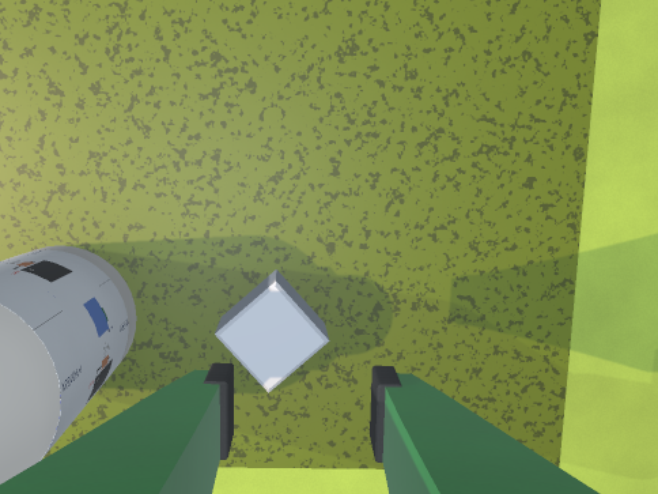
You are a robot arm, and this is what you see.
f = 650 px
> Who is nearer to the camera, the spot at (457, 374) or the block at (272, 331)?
The block at (272, 331) is closest.
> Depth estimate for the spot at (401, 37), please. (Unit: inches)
Around 10.7 inches.
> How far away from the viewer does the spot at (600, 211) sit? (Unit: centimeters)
Maybe 28.7 centimeters.
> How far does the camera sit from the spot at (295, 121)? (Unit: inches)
Roughly 10.7 inches from the viewpoint.
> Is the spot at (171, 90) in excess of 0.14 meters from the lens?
Yes
